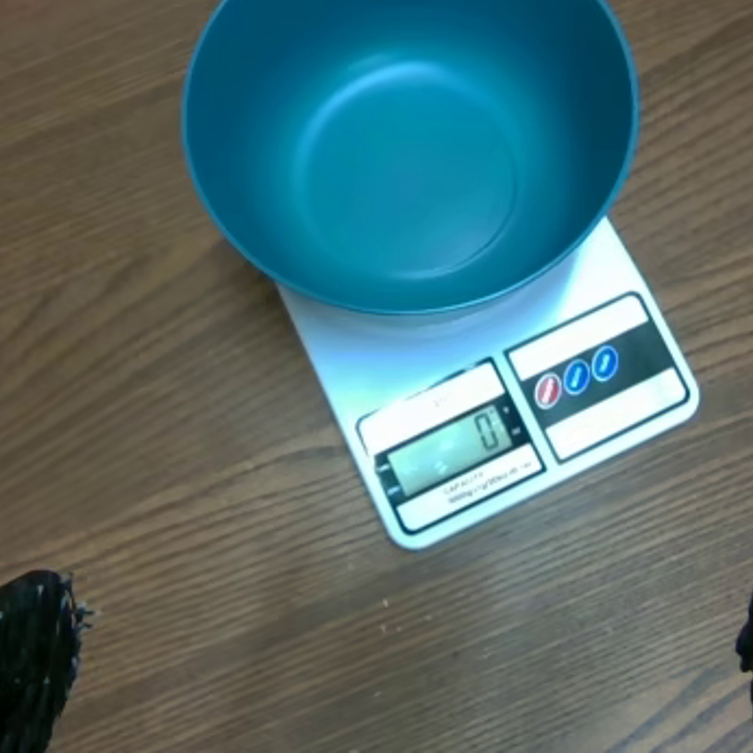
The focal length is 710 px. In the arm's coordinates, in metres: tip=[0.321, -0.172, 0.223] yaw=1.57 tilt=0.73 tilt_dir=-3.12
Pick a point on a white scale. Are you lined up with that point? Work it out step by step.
White scale: at (492, 397)
Spot straight below the gripper: (429, 577)
Gap right in the picture ≈ 0.028 m
Gap up in the picture ≈ 0.077 m
Picture right, in the arm's axes = (cos(yaw), sin(yaw)) = (cos(1.57), sin(1.57)) = (0.001, 1.000)
Picture up, in the arm's axes = (-sin(yaw), cos(yaw)) = (-1.000, 0.001)
Move = gap right * picture right + gap up * picture up = 0.028 * (0.001, 1.000) + 0.077 * (-1.000, 0.001) = (-0.077, 0.028) m
Goal = tip + move = (0.321, -0.172) + (-0.077, 0.028) = (0.244, -0.144) m
Distance to move = sqrt((-0.077)^2 + 0.028^2) = 0.082 m
Lined up (within 0.02 m)? 0.082 >= 0.02, so no
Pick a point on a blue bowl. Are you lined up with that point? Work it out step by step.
Blue bowl: at (410, 112)
Spot straight below the gripper: (429, 577)
Gap right in the picture ≈ -0.009 m
Gap up in the picture ≈ 0.205 m
Picture right, in the arm's axes = (cos(yaw), sin(yaw)) = (cos(1.57), sin(1.57)) = (0.001, 1.000)
Picture up, in the arm's axes = (-sin(yaw), cos(yaw)) = (-1.000, 0.001)
Move = gap right * picture right + gap up * picture up = -0.009 * (0.001, 1.000) + 0.205 * (-1.000, 0.001) = (-0.205, -0.009) m
Goal = tip + move = (0.321, -0.172) + (-0.205, -0.009) = (0.116, -0.181) m
Distance to move = sqrt((-0.205)^2 + (-0.009)^2) = 0.205 m
Lined up (within 0.02 m)? 0.205 >= 0.02, so no
